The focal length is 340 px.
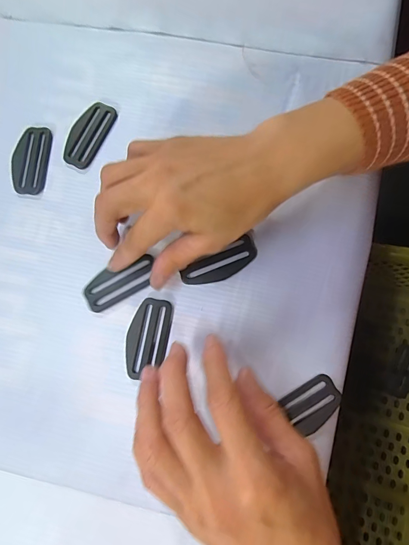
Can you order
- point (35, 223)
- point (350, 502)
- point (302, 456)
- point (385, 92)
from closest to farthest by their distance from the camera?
point (302, 456) → point (385, 92) → point (35, 223) → point (350, 502)

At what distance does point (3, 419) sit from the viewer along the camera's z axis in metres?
0.24

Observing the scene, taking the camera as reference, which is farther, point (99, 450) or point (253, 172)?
point (99, 450)

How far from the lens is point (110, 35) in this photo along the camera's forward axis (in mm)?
297

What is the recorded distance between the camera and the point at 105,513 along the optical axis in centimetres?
22.9

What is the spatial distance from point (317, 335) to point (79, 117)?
26.1cm

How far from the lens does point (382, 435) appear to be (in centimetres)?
37.9

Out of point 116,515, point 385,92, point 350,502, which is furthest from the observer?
point 350,502

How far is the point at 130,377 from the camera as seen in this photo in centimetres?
24.2

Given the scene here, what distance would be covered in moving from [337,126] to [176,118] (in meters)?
0.14

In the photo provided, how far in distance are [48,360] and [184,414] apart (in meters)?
0.14

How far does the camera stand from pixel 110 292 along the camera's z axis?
10.09 inches

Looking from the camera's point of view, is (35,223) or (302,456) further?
(35,223)

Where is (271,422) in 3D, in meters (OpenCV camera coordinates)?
(0.037, 0.082, 0.185)

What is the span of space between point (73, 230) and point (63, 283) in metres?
0.04

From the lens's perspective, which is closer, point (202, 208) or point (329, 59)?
point (202, 208)

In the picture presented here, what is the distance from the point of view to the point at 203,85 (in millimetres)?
285

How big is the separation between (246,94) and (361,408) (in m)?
0.36

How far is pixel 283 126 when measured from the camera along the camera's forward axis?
20.9 centimetres

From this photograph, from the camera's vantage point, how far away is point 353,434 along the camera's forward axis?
15.19 inches

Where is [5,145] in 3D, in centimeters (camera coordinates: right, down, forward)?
(-16.7, -10.7, 28.4)

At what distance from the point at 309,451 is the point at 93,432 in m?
0.15

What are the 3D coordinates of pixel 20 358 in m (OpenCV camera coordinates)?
(-0.137, 0.065, 0.252)
